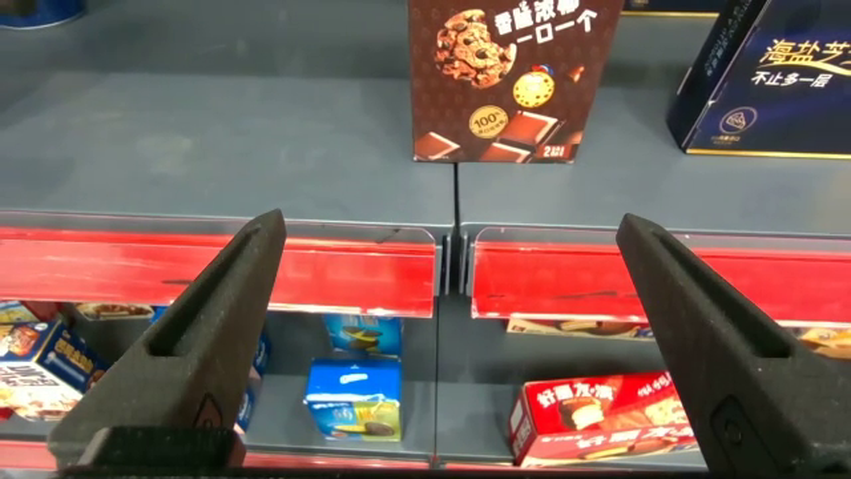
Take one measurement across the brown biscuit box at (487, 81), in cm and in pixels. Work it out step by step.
Actual size ~ 9.3 cm
Edges: (411, 81), (599, 81)
Size in the image = 599 - 411 = 188 px
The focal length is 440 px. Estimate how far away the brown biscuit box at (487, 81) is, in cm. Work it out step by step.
Distance from the camera = focal length * actual size / size in the image = 440 * 9.3 / 188 = 21.8 cm
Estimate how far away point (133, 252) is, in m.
0.223
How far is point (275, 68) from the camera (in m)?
0.316
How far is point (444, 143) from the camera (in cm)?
24.3
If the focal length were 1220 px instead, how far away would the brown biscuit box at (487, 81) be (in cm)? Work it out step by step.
Distance from the camera = focal length * actual size / size in the image = 1220 * 9.3 / 188 = 60.4 cm
